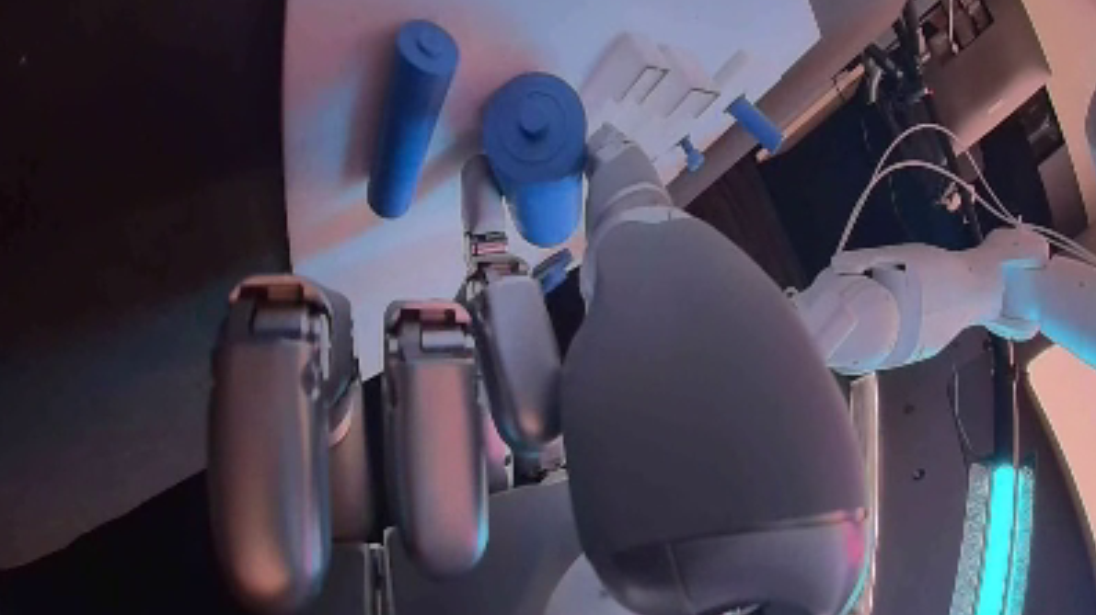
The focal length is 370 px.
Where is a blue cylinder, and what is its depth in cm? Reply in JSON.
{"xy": [423, 70], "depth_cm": 6.8}
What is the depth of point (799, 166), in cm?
238.3
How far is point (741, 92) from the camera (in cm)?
25.2
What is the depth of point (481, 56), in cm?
9.6
